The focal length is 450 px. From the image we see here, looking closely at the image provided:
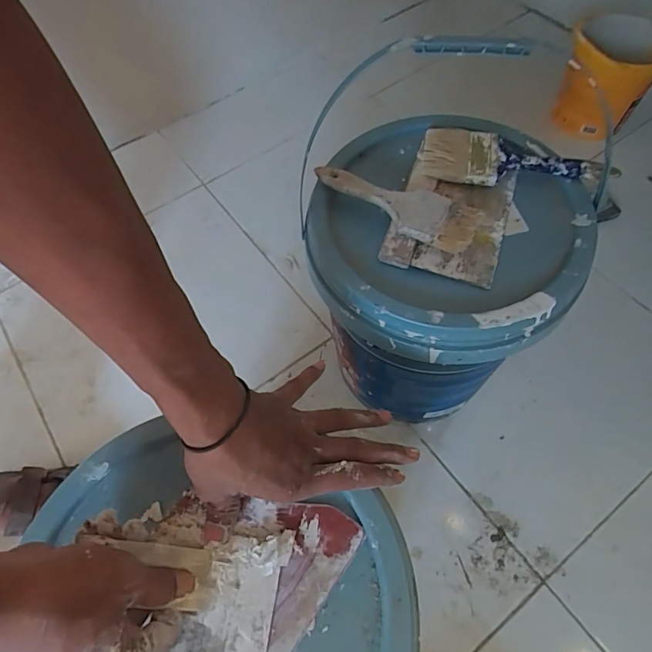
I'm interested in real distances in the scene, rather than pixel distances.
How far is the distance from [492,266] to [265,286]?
0.565 meters

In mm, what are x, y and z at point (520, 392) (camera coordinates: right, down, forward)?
(342, 117, 800)

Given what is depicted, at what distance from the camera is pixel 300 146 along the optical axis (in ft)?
3.419

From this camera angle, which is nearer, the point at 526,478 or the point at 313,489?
the point at 313,489

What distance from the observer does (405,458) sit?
1.236 feet

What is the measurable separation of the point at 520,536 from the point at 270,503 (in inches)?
19.65

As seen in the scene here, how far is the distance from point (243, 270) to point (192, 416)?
2.378ft

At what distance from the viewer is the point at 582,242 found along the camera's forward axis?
1.560ft

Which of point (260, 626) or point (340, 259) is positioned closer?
point (260, 626)

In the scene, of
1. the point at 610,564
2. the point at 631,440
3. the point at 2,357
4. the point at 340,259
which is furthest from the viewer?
the point at 2,357

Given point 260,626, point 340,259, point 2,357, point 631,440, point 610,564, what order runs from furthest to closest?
point 2,357 → point 631,440 → point 610,564 → point 340,259 → point 260,626

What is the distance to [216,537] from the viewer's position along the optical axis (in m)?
0.347

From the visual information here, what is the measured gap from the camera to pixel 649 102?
116.7 centimetres

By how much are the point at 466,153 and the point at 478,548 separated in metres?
0.558

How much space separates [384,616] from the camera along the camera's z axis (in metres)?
0.326

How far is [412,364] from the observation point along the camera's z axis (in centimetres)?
54.1

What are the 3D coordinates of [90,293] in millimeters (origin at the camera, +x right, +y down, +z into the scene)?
(-113, -16, 218)

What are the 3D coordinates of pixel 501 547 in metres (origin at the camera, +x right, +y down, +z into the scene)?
(0.263, 0.332, 0.682)

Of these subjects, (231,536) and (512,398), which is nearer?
(231,536)

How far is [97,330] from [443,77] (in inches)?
48.09

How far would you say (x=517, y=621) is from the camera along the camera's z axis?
2.090ft

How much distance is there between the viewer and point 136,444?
38.7cm

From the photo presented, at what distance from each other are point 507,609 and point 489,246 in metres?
0.519
